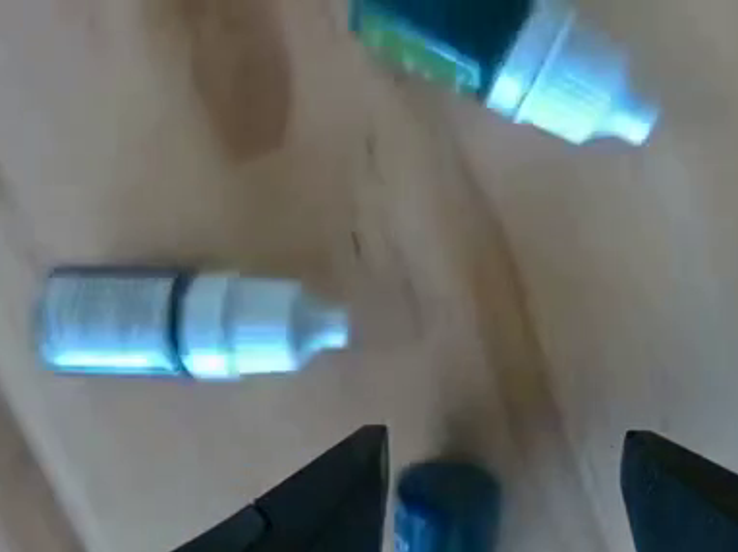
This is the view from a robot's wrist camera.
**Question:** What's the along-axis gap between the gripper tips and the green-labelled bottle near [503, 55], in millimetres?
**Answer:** about 7 mm

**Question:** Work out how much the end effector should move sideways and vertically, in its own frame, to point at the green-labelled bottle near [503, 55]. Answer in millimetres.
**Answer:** 4 mm left; 65 mm up

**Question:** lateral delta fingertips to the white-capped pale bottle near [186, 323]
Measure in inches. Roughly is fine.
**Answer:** 2 in left

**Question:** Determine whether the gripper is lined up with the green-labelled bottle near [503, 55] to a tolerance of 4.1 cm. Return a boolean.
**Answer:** false

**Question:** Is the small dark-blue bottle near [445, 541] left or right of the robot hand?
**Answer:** left

